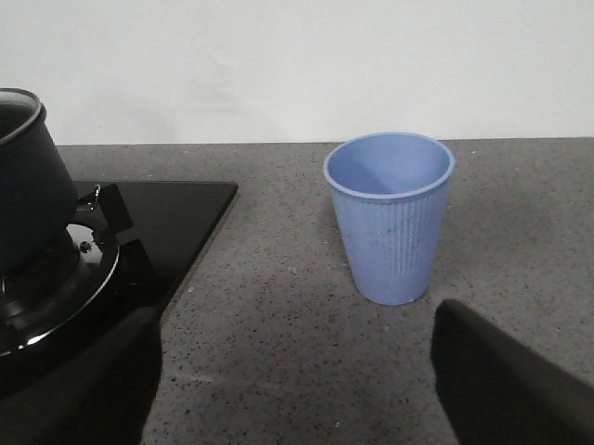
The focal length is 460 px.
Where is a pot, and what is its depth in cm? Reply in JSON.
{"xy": [38, 194], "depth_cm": 32.8}
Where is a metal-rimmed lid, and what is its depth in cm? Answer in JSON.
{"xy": [21, 107], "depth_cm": 35.8}
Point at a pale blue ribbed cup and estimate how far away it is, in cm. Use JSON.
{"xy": [388, 178], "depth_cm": 34.0}
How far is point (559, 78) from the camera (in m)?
0.460
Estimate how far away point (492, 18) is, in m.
0.438
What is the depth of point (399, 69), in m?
0.484
